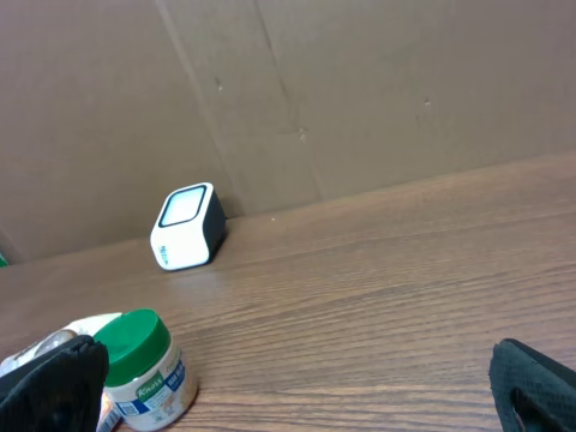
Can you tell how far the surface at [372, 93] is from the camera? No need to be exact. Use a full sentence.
From the viewpoint of this photo, the surface at [372, 93] is 55 centimetres away.
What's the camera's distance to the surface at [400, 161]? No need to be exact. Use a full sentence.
From the viewpoint of this photo, the surface at [400, 161] is 59 centimetres away.
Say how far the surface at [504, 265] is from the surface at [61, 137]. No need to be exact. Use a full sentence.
The straight-line distance between the surface at [504, 265] and the surface at [61, 137] is 76 centimetres.
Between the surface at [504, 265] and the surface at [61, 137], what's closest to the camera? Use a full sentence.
Depth-wise, of the surface at [504, 265] and the surface at [61, 137], the nearer is the surface at [504, 265].
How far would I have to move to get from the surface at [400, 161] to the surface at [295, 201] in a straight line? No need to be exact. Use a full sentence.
Going straight from the surface at [400, 161] to the surface at [295, 201] covers 19 centimetres.
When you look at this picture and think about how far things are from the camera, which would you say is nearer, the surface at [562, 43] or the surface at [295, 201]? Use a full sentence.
In this photo, of the surface at [562, 43] and the surface at [295, 201], the one closer to the camera is the surface at [562, 43].
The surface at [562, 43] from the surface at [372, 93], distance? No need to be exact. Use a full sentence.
Going straight from the surface at [562, 43] to the surface at [372, 93] covers 24 centimetres.
